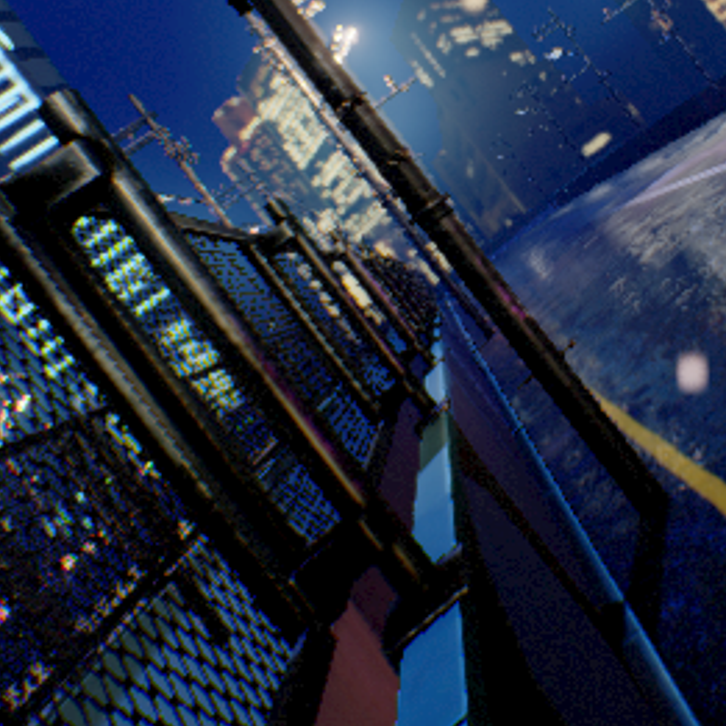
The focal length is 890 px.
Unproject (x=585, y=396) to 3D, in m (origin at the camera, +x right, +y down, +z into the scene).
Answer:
(1.33, 0.19, 5.32)

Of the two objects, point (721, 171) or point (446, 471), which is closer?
point (446, 471)

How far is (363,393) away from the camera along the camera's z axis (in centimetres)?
436

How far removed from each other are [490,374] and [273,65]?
31.8 ft

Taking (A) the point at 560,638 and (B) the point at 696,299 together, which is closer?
(A) the point at 560,638

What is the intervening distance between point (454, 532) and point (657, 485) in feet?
11.1

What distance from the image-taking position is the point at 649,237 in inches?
639

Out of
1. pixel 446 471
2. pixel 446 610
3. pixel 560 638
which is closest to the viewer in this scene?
pixel 446 610

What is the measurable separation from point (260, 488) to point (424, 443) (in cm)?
189

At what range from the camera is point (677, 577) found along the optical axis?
176 inches

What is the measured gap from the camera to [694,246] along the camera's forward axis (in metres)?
12.0

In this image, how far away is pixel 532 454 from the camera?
8361 mm

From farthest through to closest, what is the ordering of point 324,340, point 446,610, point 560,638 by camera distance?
point 324,340
point 560,638
point 446,610

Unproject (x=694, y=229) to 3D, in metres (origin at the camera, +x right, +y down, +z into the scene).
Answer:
(5.16, -2.03, 13.24)

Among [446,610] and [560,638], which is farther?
[560,638]

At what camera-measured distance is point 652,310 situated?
1031 cm

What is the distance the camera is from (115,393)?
1.88m

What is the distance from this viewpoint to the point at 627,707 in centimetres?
304

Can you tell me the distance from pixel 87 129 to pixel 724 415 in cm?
487

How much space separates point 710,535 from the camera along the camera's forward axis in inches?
179

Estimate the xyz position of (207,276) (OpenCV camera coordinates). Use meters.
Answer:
(-0.31, -0.19, 1.96)

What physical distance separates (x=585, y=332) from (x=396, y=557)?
1084cm

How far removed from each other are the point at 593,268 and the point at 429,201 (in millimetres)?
13899
